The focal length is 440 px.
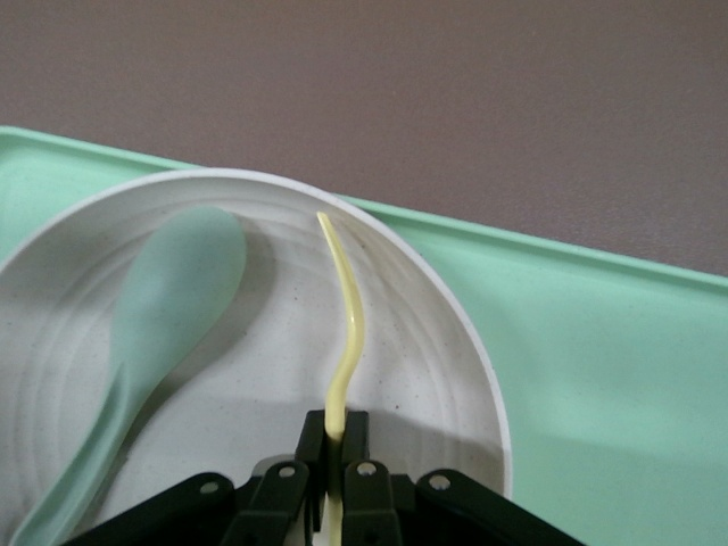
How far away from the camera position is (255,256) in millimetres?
165

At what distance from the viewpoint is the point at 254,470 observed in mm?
166

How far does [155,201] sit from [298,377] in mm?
82

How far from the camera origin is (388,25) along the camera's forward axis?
171 mm

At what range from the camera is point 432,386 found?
158mm

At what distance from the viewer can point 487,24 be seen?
0.17 metres

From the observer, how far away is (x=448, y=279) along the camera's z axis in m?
0.17

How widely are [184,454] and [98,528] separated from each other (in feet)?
0.25

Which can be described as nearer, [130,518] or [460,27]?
[130,518]

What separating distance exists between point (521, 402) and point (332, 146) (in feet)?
0.40

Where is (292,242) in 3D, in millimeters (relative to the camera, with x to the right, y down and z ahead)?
(-27, -12, 163)

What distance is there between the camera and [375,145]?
0.564 ft

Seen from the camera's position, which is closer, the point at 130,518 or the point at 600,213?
the point at 130,518

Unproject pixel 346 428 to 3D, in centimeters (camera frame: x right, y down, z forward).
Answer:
(-0.7, 5.1, 14.6)

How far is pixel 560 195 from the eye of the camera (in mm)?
167

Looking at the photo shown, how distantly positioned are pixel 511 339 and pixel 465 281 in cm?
2.8
